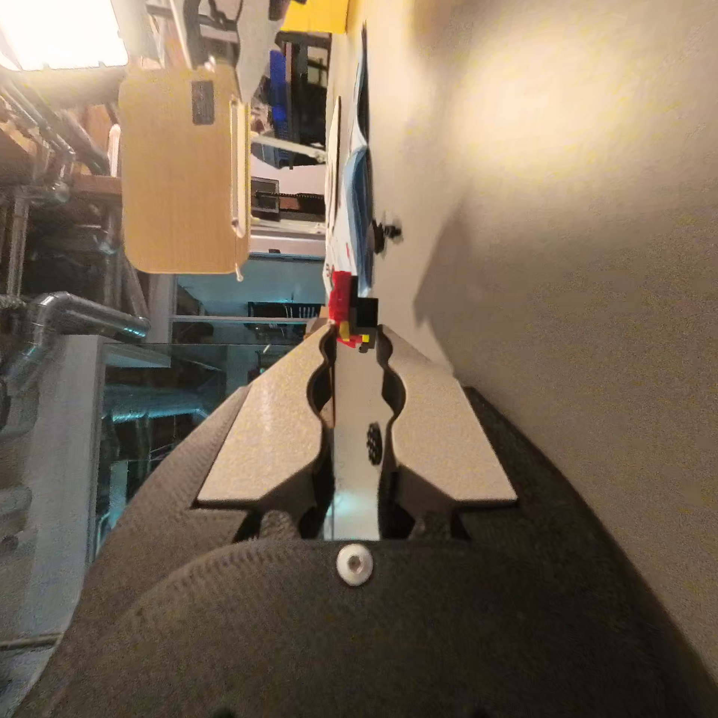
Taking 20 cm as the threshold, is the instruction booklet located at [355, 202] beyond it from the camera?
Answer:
Yes
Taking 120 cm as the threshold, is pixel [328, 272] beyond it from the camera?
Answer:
No
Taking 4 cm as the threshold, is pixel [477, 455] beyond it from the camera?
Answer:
Yes
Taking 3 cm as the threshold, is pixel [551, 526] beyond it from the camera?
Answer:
Yes
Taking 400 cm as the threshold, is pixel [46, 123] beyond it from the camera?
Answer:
No
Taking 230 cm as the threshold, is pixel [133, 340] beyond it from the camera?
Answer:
Yes
